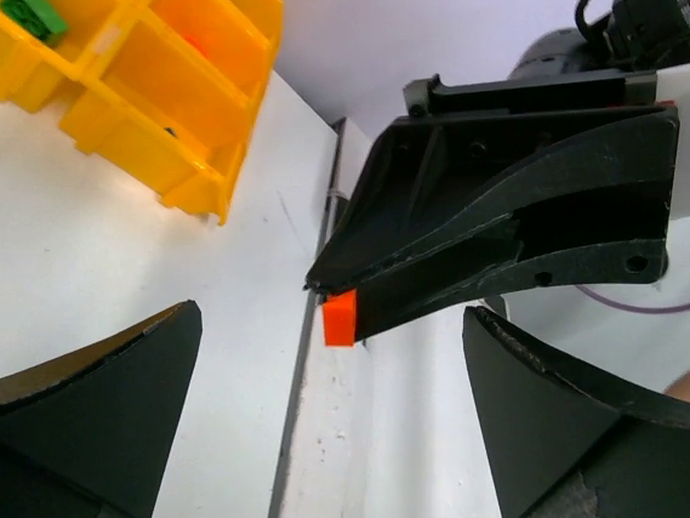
1. I'm checking: the green brick at column 30, row 9 further than 0.8 metres from the camera?
no
2. For the spot at pixel column 581, row 442 and the spot at pixel column 524, row 79, which is farther from the camera?
the spot at pixel column 524, row 79
3. In this image, which is closer: the spot at pixel column 619, row 488 or the spot at pixel column 189, row 413?
the spot at pixel column 619, row 488
4. So how far away from us is the spot at pixel column 559, row 425 in this picture? Measure in m.
0.082 metres
5. Checking: how far is the spot at pixel column 524, row 79 from the green brick at column 30, row 9? Measure in m.
0.435 metres
